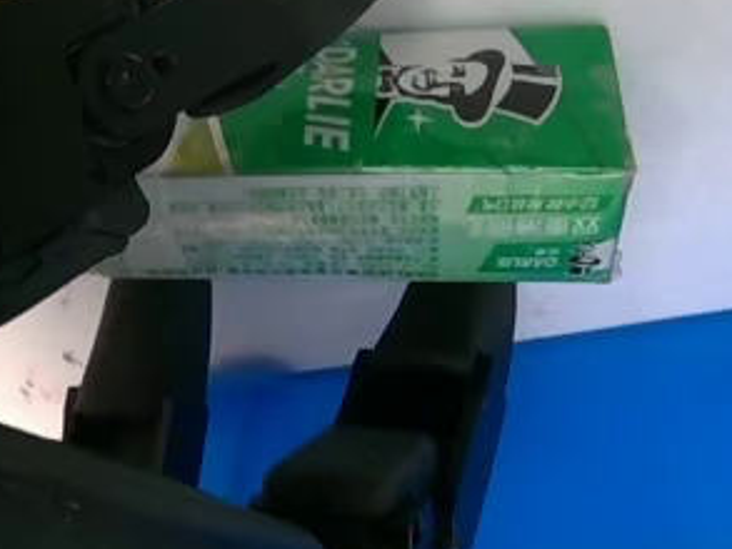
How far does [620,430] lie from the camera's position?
0.202 m

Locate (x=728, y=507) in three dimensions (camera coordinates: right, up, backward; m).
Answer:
(0.065, -0.042, -0.184)

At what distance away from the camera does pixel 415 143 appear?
13.5cm

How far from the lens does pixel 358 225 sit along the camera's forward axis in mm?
139

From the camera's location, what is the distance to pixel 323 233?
13.9 cm

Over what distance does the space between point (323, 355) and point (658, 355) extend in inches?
2.87

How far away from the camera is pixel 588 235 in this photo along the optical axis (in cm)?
13.9

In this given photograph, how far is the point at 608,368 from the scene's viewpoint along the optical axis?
214 millimetres

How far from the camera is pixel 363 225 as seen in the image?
5.46 inches

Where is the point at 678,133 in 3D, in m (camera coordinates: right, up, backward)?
(0.054, 0.024, -0.177)

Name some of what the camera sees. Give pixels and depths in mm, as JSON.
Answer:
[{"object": "green box", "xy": [468, 123], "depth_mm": 138}]

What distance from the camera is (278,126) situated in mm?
138
